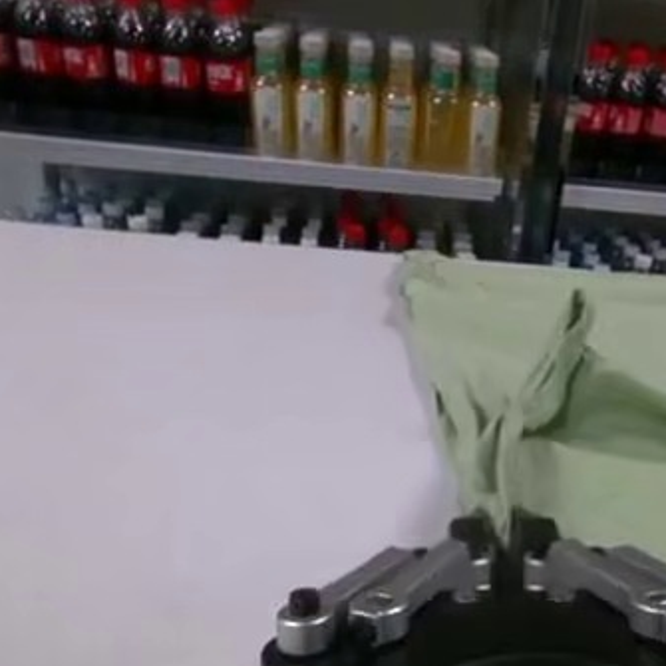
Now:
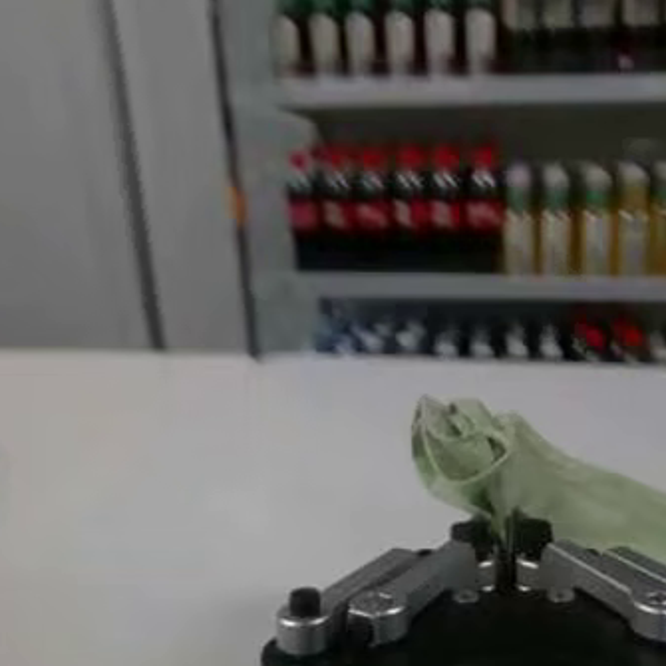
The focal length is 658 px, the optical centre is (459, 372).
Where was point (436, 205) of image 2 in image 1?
[166, 60]
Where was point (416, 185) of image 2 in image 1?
[140, 32]
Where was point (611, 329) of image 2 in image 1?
[376, 225]
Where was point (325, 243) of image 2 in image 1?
[17, 92]
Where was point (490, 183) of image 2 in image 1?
[233, 40]
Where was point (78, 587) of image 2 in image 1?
out of view
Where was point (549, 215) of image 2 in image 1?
[305, 86]
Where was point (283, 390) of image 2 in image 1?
out of view
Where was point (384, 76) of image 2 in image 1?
out of view
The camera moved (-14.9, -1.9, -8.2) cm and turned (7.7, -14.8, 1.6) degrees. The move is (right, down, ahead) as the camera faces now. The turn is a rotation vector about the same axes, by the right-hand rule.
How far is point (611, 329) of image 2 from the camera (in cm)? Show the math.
Match in image 1: (376, 225)
Lens distortion: small
Without the rotation = (376, 225) rotated by (-7.7, 14.8, -1.6) degrees = (544, 316)
Parallax in x = 544 - 611 = -67 px
Pixels from centre = 544 - 459 = 85 px
Depth = (focal length × move right - pixels from centre × move ahead) / parallax = (658 × (-14.9) - 85 × (-8.2)) / (-67) = (-9804.2 - (-697)) / (-67) = -9107.2 / (-67) = 135.9 cm
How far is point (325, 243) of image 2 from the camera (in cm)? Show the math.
Match in image 1: (17, 92)
Lens distortion: small
Without the rotation = (17, 92) rotated by (-7.7, 14.8, -1.6) degrees = (239, 226)
Parallax in x = 239 - 325 = -86 px
Pixels from centre = 239 - 459 = -220 px
Depth = (focal length × move right - pixels from centre × move ahead) / parallax = (658 × (-14.9) - (-220) × (-8.2)) / (-86) = (-9804.2 - 1804) / (-86) = -11608.2 / (-86) = 135.0 cm
